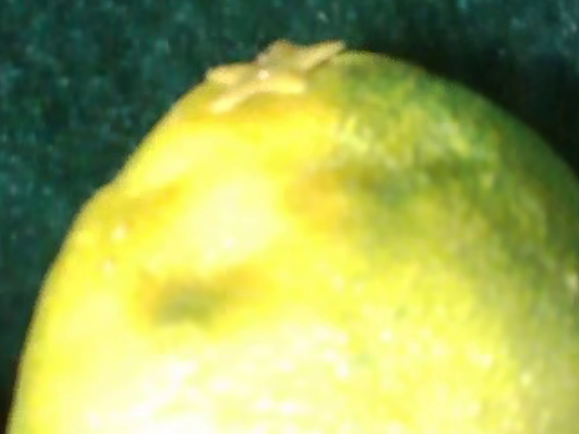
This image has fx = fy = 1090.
<question>Camera distance of point (x=326, y=273)?</question>
<answer>74 mm</answer>
<question>How much more remote from the camera is point (x=216, y=66) than point (x=218, y=380)?</question>
<answer>39 mm</answer>
<question>How far away from the viewer does point (x=317, y=301) sit?</question>
<answer>73 mm</answer>
<question>Let me know the depth of point (x=301, y=18).</question>
<answer>111 mm</answer>
<question>How far away from the viewer does point (x=28, y=254) sit?</question>
<answer>120 mm</answer>
